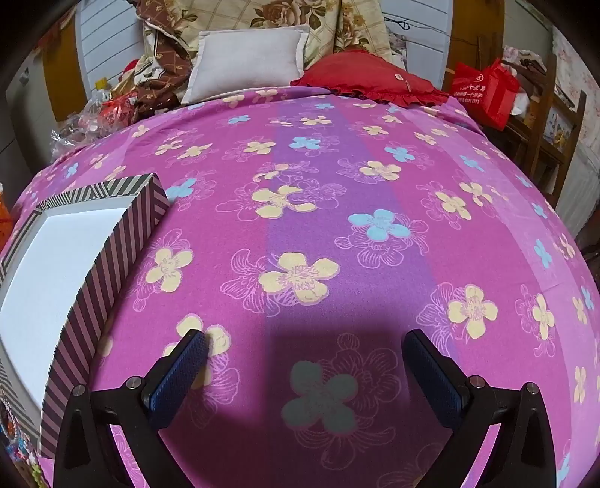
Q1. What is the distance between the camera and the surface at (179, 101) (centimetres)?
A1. 57.1cm

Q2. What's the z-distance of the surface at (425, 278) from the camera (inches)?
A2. 5.3in

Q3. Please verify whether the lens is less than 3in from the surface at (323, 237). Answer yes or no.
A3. No

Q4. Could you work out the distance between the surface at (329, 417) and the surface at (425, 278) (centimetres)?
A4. 10.3cm

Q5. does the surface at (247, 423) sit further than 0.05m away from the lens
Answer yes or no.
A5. Yes

